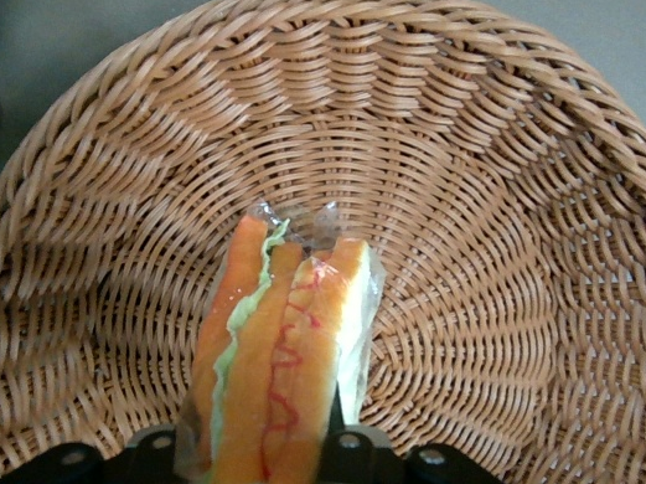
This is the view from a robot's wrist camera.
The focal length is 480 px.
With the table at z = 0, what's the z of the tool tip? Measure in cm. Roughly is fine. The fingertips are 7 cm off the table.
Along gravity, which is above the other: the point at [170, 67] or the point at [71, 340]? Of the point at [170, 67] and the point at [71, 340], the point at [170, 67] is higher.
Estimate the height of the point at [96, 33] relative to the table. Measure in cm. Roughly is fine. The point at [96, 33] is 0 cm above the table.
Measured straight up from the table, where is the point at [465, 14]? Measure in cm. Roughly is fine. The point at [465, 14] is 6 cm above the table.
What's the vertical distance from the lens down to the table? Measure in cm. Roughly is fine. The lens's height over the table is 23 cm.
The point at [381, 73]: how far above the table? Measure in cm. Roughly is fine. Measured up from the table, the point at [381, 73] is at 3 cm.
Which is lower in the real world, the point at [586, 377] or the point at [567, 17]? Of the point at [586, 377] and the point at [567, 17], the point at [567, 17] is lower.
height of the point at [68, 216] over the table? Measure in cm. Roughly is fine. The point at [68, 216] is 4 cm above the table.
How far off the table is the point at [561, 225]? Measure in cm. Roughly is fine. Measured up from the table, the point at [561, 225] is at 3 cm.
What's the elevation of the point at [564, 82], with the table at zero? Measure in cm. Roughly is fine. Relative to the table, the height of the point at [564, 82] is 6 cm.
